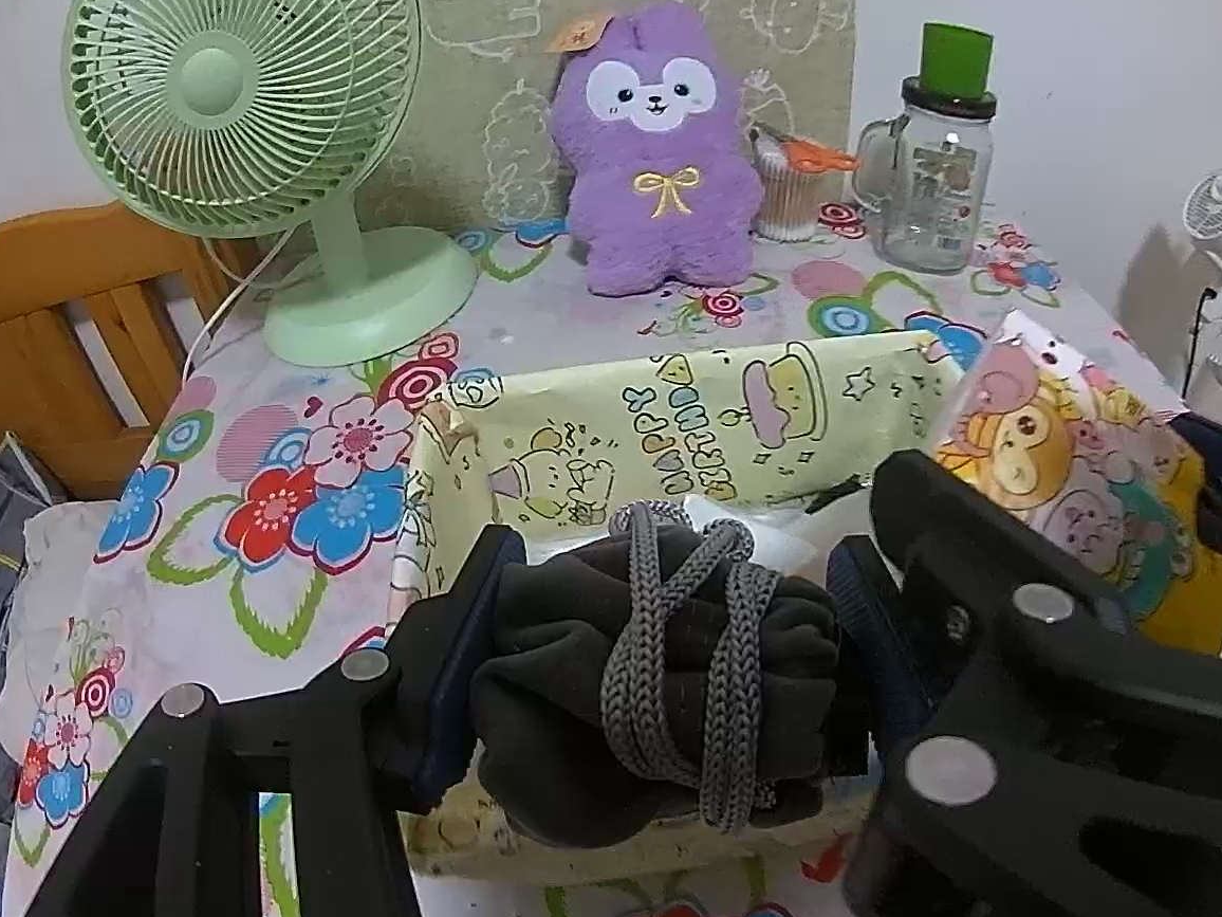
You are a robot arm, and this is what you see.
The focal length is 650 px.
how wide is the purple plush toy, more than 240 millimetres? Return a boolean. False
